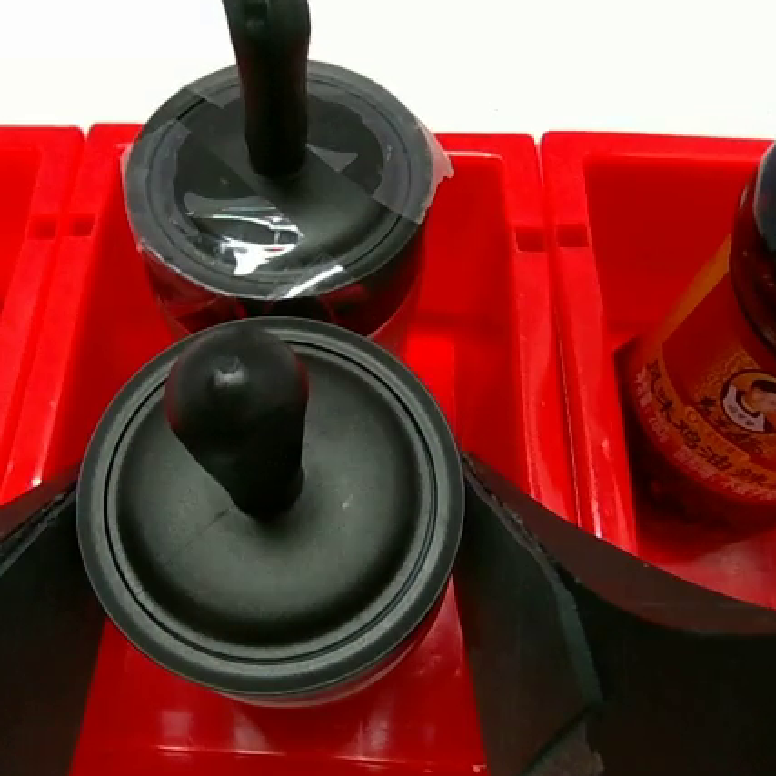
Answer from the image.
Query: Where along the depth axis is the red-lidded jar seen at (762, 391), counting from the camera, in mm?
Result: 143 millimetres
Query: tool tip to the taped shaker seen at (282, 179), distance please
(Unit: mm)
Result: 58 millimetres
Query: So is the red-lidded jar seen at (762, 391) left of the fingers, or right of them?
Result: Right
